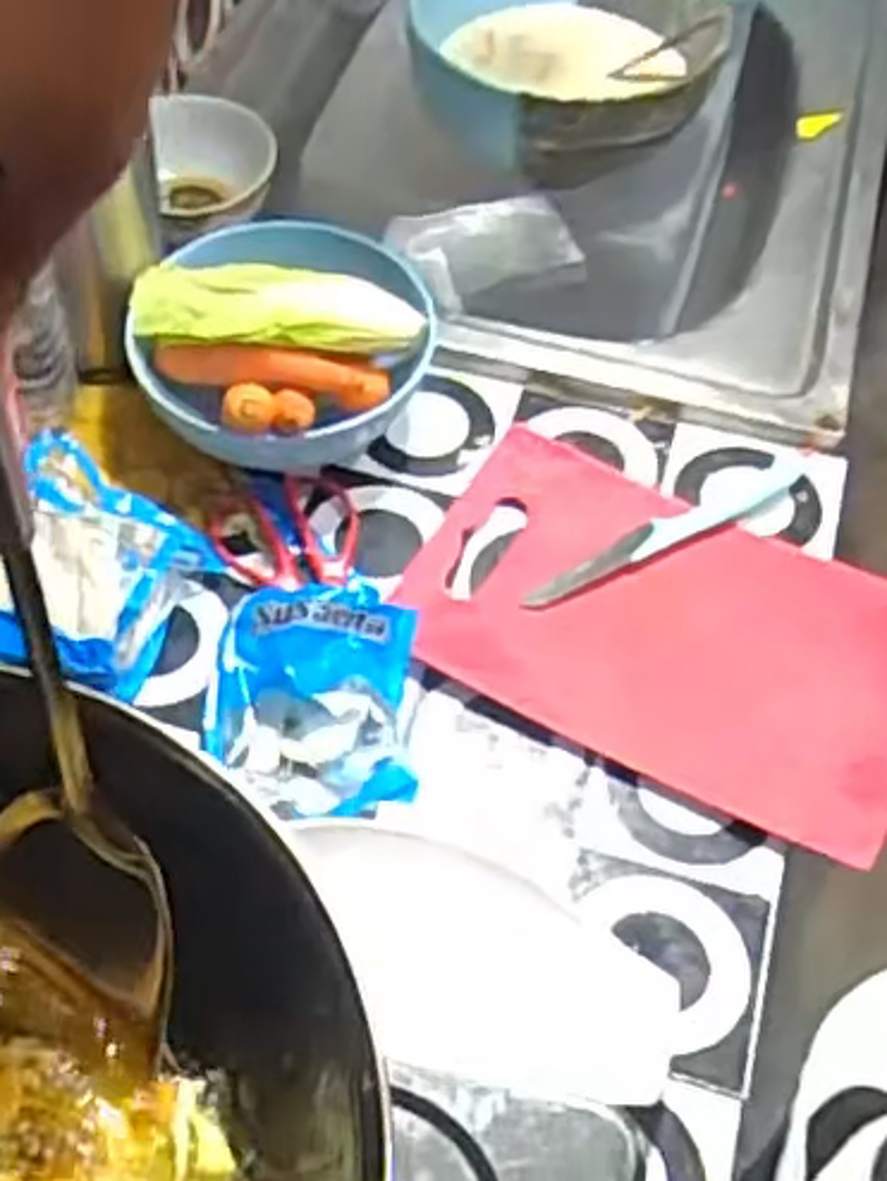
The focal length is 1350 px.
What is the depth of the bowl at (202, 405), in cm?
79.5
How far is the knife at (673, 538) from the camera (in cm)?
77.8
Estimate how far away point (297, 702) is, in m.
0.660
